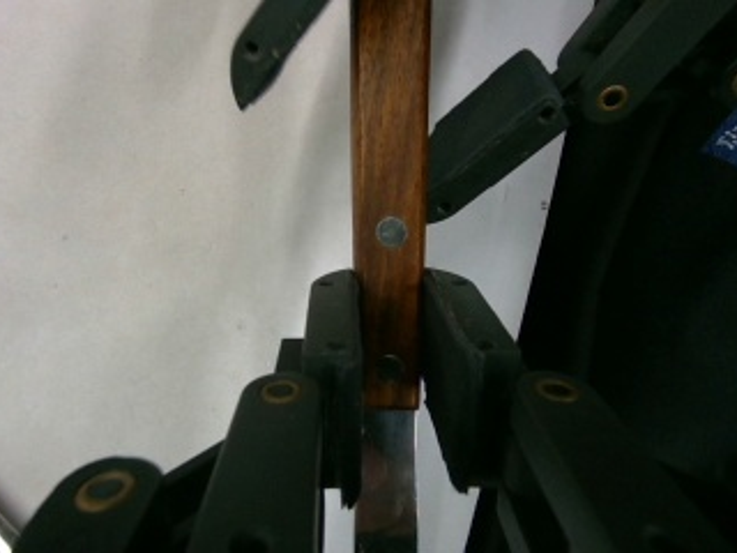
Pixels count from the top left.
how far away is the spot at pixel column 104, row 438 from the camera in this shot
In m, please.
0.142
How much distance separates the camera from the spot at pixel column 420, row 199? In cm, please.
8.9
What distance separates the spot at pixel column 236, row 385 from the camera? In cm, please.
14.9
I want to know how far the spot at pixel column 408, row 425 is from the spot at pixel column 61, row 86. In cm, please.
13.6
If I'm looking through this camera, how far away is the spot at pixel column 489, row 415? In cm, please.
6.9
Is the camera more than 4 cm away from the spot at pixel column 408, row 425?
Yes
